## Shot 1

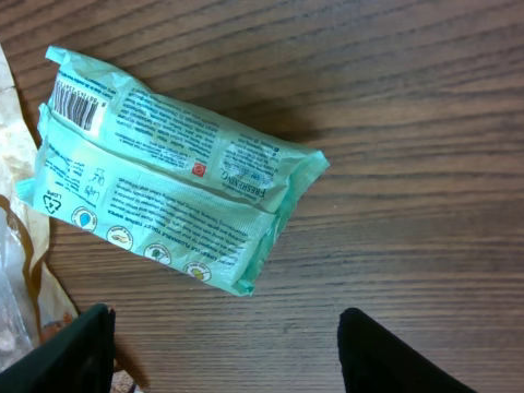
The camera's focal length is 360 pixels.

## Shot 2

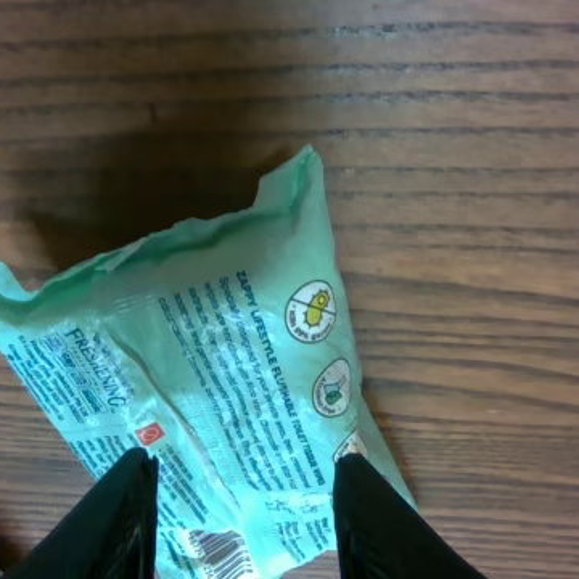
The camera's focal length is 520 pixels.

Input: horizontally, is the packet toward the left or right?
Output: Left.
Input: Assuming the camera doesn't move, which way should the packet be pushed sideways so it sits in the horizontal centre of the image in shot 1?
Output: Right.
